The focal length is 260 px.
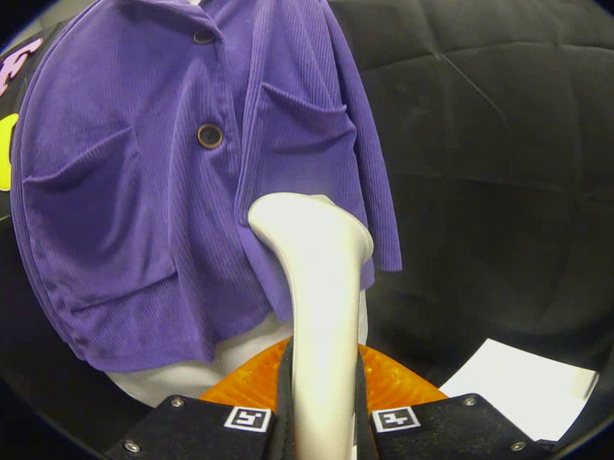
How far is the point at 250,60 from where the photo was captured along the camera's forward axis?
0.600 ft

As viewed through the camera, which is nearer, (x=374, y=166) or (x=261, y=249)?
(x=261, y=249)

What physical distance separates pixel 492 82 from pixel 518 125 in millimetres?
120

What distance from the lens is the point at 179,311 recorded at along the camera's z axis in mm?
177

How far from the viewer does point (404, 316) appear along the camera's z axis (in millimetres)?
743

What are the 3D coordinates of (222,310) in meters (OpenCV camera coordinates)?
(-0.068, 0.073, 0.195)

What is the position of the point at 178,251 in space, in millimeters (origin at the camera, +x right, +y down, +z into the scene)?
(-90, 17, 169)

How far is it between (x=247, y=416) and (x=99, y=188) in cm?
19.6

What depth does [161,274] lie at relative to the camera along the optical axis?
0.555 feet

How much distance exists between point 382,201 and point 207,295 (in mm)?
199

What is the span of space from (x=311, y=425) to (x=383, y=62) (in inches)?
32.54

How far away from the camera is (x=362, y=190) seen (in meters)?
0.26

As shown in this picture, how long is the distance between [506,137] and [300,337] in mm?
555

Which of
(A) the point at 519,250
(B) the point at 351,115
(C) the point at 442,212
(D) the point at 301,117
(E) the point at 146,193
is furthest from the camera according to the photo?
(C) the point at 442,212

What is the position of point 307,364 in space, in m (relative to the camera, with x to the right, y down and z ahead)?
(-0.001, 0.072, 0.109)

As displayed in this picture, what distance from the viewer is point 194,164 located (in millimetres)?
177

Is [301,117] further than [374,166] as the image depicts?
No

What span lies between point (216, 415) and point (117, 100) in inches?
9.82

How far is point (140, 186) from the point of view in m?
0.17

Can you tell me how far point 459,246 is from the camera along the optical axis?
55.8 cm

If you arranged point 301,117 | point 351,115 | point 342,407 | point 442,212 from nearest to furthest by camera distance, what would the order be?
1. point 342,407
2. point 301,117
3. point 351,115
4. point 442,212

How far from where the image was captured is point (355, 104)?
0.808 ft

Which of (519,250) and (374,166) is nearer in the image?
(374,166)
